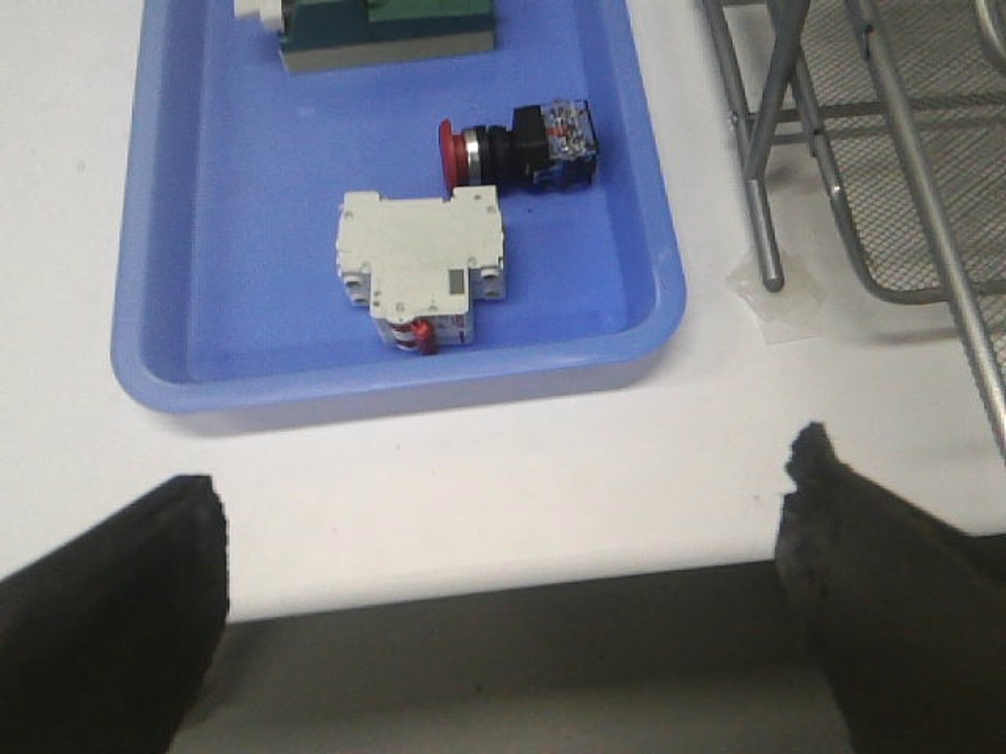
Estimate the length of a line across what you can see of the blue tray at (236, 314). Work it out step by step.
Physical size ~ 26.2 cm
Edges: (124, 206), (667, 206)
Size in the image = 667 - 124 = 543 px
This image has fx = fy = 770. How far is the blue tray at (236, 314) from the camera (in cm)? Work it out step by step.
Distance = focal length * physical size / size in the image = 770 * 26.2 / 543 = 37.2 cm
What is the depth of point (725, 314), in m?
0.378
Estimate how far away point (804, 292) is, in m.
0.382
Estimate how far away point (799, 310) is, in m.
0.378
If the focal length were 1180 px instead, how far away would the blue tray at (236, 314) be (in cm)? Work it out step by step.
Distance = focal length * physical size / size in the image = 1180 * 26.2 / 543 = 56.9 cm
